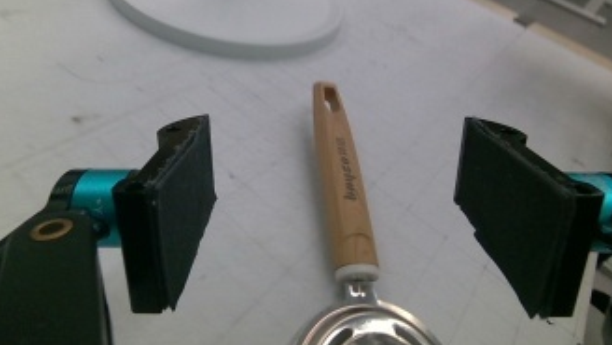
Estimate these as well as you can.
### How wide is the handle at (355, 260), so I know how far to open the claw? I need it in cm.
That'd be about 1.9 centimetres.

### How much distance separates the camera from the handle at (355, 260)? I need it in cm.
Roughly 17.6 centimetres.

